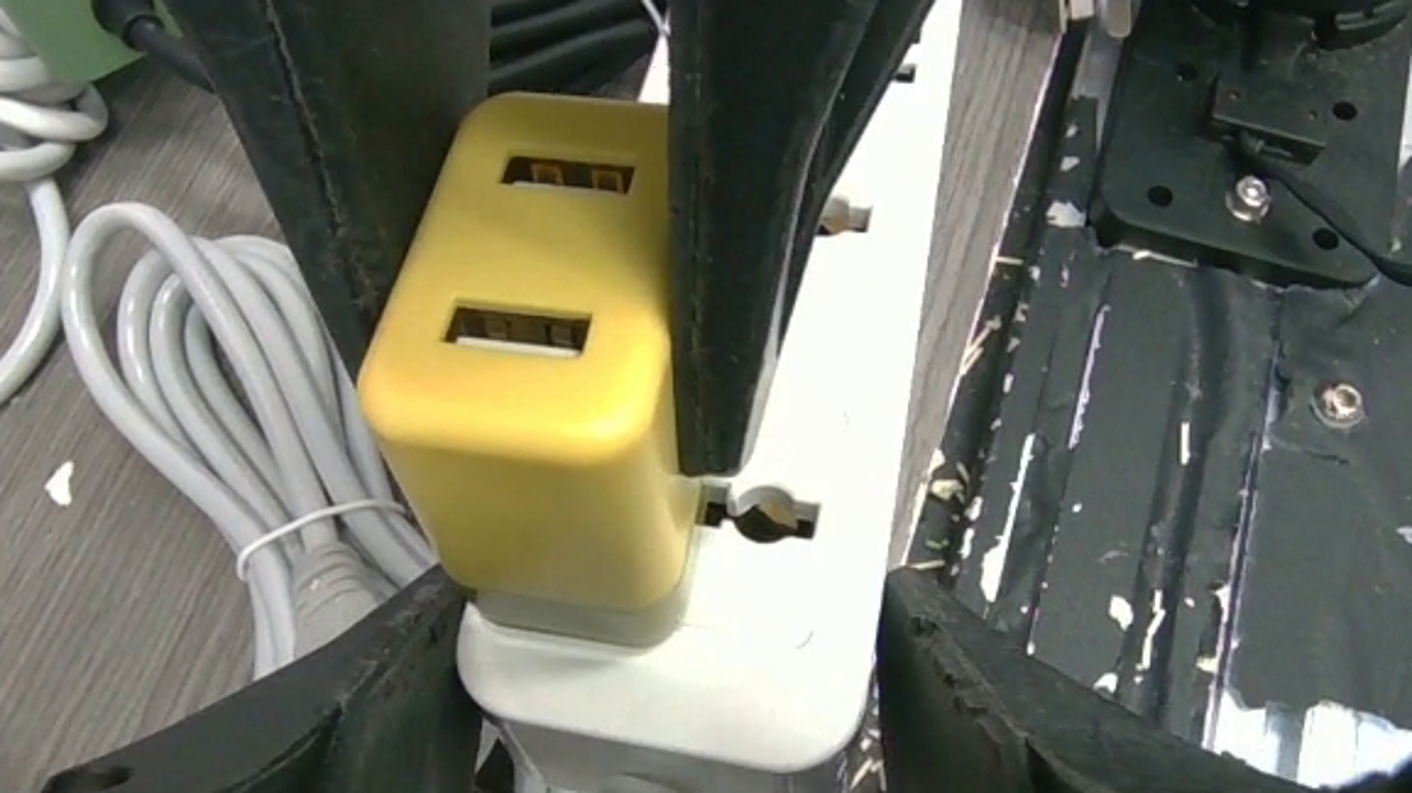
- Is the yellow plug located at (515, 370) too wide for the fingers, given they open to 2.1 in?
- no
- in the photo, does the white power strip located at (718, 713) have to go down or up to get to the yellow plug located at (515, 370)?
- up
